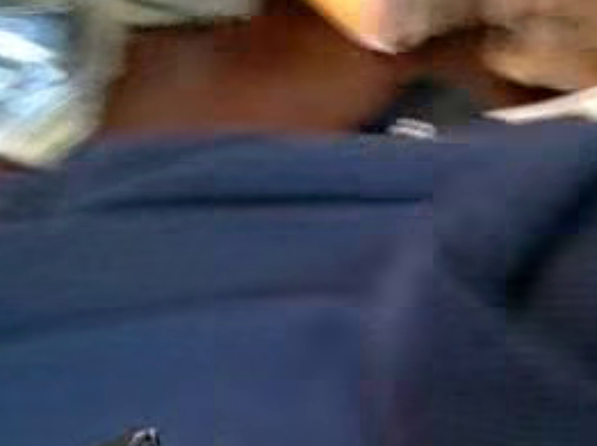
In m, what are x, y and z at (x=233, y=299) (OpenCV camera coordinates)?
(-0.011, 0.013, 0.152)

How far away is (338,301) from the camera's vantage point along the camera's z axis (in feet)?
0.47

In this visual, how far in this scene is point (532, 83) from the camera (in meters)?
0.53

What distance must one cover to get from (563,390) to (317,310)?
43mm

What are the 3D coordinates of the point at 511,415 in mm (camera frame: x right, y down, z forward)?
(27, 25, 114)

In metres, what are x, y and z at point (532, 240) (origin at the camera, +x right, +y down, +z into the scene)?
(0.033, 0.002, 0.128)

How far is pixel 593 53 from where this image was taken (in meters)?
0.51

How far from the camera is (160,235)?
17.4 centimetres

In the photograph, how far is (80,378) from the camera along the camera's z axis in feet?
0.49

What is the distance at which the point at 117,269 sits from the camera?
6.60 inches

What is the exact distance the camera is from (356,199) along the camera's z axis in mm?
171

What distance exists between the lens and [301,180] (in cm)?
17.7

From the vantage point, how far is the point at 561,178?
0.13 meters
